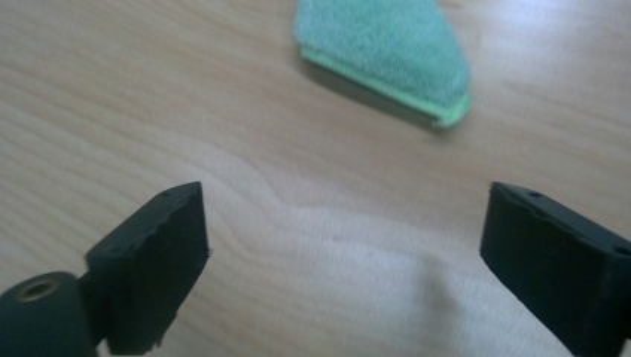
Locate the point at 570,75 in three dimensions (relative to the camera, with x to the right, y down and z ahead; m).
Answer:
(0.133, -0.054, 0.166)

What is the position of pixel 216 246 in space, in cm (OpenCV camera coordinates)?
(-4.1, 2.8, 13.6)

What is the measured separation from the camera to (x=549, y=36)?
0.181 meters

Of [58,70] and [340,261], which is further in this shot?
[58,70]

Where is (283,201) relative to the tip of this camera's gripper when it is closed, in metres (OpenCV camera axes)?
(-0.023, 0.002, 0.031)

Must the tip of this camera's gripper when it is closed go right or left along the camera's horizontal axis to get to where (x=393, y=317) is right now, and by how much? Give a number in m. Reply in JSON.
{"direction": "right", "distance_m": 0.020}

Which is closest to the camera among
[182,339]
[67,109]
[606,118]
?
[182,339]

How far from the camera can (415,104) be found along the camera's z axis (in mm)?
153

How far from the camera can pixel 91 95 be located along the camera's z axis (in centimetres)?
18.4

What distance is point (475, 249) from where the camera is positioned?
0.420 feet

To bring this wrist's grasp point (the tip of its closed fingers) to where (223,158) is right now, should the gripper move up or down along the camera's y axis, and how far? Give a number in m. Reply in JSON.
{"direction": "up", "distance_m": 0.018}

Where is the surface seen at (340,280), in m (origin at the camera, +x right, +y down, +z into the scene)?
(0.010, 0.039, 0.126)

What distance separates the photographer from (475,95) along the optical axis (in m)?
0.164

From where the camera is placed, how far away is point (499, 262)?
0.086m

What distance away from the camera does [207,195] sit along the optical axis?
0.485 feet

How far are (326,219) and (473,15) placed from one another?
0.517ft

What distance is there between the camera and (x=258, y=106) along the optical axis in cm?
17.1

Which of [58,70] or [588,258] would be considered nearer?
[588,258]

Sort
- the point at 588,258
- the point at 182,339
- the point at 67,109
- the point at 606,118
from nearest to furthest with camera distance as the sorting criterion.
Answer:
the point at 588,258
the point at 182,339
the point at 606,118
the point at 67,109

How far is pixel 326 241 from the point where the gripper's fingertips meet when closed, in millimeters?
28

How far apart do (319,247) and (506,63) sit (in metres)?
0.143

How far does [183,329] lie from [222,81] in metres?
0.128

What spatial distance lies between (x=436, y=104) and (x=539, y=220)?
0.287 feet

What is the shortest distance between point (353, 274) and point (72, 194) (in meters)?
0.137

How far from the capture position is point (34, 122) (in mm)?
177

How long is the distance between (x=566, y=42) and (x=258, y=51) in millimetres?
173
